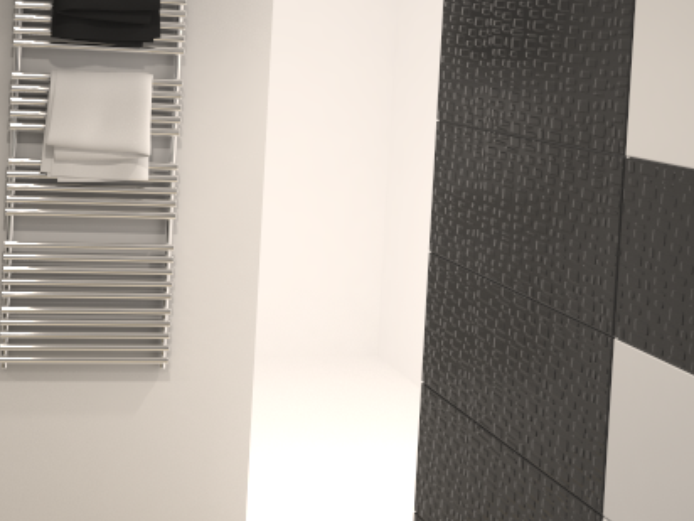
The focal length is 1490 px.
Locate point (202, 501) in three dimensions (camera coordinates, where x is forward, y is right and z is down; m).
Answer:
(4.38, -0.42, 0.69)

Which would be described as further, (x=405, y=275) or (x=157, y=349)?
(x=405, y=275)

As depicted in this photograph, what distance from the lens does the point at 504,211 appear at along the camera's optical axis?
110 inches

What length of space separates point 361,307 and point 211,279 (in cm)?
335

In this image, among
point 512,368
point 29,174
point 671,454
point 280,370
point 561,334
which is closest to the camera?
point 671,454

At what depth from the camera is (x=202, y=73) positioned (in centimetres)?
419

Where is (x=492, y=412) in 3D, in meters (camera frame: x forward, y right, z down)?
(2.84, 0.27, 0.28)

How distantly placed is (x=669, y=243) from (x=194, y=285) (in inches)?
90.1

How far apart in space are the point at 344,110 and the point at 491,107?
4.59 m

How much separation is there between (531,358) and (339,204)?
4.85 meters

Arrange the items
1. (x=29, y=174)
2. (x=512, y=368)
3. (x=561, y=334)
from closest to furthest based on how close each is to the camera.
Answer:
1. (x=561, y=334)
2. (x=512, y=368)
3. (x=29, y=174)

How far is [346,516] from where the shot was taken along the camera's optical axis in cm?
507

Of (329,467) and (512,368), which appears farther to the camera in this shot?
(329,467)

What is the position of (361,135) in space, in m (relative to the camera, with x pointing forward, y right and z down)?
(7.46, 0.07, -0.62)

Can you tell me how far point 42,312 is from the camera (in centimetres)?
413

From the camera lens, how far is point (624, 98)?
91.1 inches

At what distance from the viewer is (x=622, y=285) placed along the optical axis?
7.62ft

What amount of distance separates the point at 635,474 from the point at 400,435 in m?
3.88

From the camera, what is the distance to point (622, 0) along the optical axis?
2.32 meters

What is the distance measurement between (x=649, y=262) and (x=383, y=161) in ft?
17.4

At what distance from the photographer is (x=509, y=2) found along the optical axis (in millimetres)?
2768

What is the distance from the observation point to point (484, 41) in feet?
9.50

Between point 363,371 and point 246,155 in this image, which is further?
point 363,371
